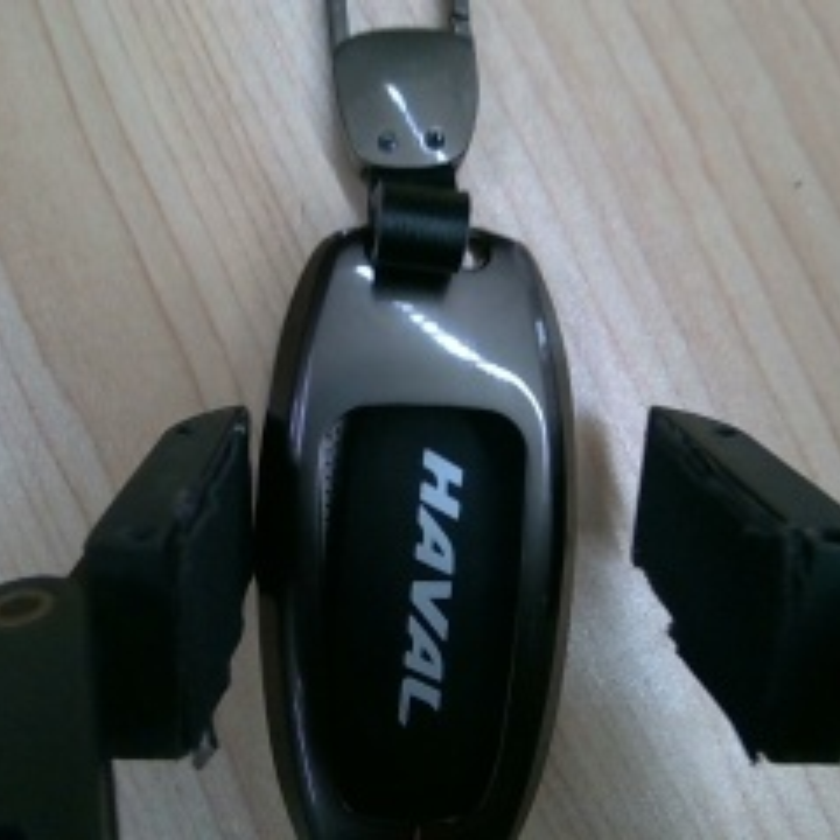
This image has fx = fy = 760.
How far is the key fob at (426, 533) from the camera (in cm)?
9.0
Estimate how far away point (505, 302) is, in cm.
8.4
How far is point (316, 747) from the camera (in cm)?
8.7
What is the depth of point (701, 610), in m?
0.08
